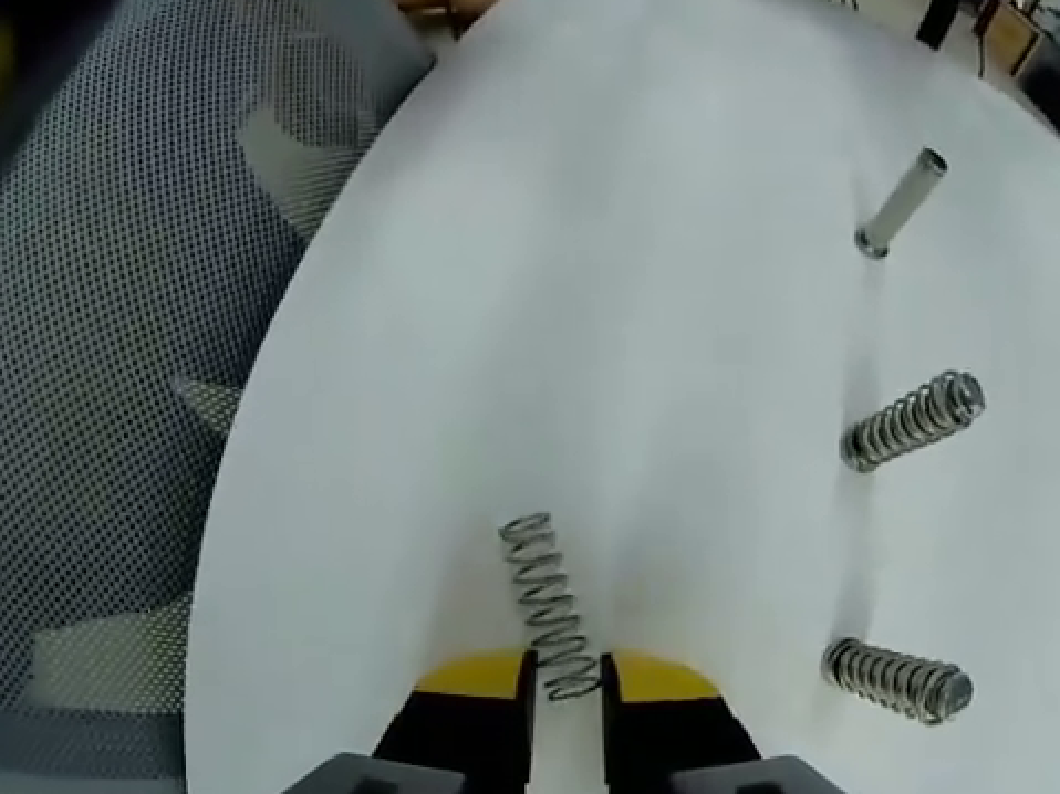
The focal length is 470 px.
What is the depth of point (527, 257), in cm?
16.0
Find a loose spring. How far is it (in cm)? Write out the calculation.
Location: (545, 591)
Edge pixels: (523, 615), (574, 599)
Apparent span = sqrt((574 - 523)**2 + (615 - 599)**2) = 53 px
Physical span ~ 1.6 cm
Distance = focal length * physical span / apparent span = 470 * 1.6 / 53 = 14.2 cm
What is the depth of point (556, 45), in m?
0.201
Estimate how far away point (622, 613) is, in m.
0.129
